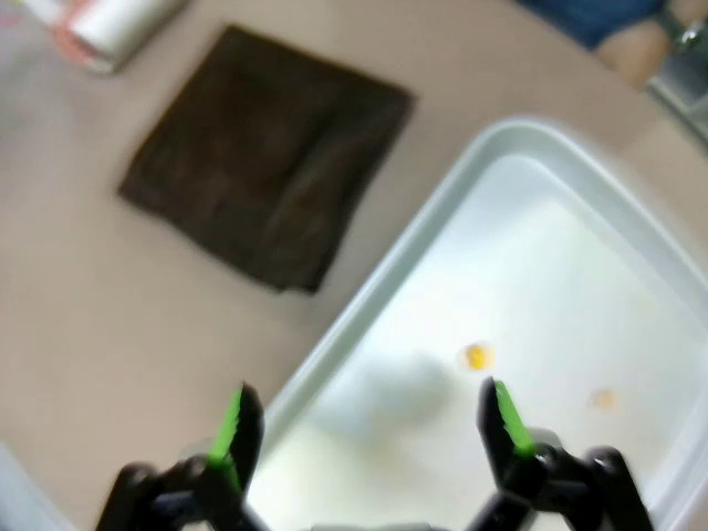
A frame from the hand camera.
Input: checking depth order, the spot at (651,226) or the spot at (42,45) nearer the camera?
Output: the spot at (651,226)
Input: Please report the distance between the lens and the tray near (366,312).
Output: 23 centimetres
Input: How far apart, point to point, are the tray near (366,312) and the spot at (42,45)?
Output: 43 centimetres
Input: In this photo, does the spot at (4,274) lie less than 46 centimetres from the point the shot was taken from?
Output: yes
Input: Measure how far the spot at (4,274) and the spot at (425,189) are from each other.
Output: 35 centimetres
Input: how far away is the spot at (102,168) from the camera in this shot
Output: 26 centimetres
